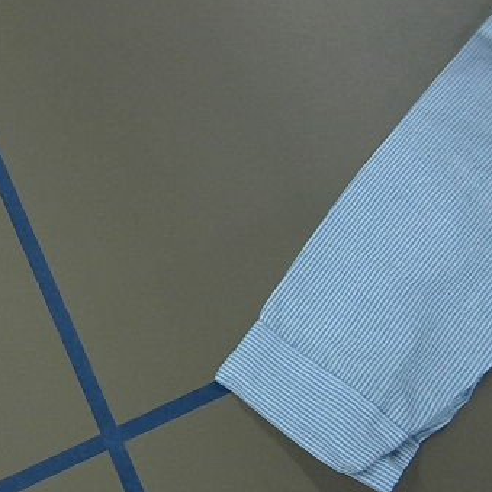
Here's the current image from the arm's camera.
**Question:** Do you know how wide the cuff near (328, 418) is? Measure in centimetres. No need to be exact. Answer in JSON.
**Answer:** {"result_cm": 4}

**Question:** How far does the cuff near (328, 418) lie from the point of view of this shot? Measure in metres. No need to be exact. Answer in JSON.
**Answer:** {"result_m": 0.38}

